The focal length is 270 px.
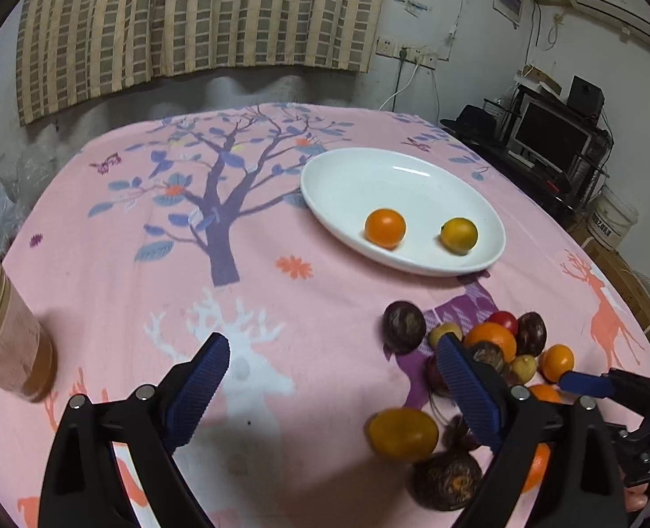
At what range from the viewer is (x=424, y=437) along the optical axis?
12.2 cm

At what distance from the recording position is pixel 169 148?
375 mm

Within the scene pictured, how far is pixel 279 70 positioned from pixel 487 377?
112.1 cm

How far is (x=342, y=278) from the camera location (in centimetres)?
23.8

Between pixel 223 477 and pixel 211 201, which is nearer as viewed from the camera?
pixel 223 477

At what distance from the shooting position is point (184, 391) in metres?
0.071

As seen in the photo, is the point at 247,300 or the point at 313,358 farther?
the point at 247,300

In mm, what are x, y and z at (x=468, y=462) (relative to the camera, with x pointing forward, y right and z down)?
(114, 85, 119)

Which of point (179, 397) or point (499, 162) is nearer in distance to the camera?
point (179, 397)

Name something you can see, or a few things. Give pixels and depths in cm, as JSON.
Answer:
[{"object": "yellow-orange fruit", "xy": [402, 434], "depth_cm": 12.4}]

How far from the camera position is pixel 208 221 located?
10.49 inches

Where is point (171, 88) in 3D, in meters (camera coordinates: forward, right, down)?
(0.731, -0.568, -0.640)

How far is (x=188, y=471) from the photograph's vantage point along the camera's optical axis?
0.112 meters

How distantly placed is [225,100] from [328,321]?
100.7 centimetres

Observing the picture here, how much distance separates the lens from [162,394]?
0.068 m

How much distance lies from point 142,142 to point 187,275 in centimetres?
36.7

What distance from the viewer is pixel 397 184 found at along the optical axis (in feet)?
1.220

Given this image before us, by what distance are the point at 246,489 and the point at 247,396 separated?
63mm
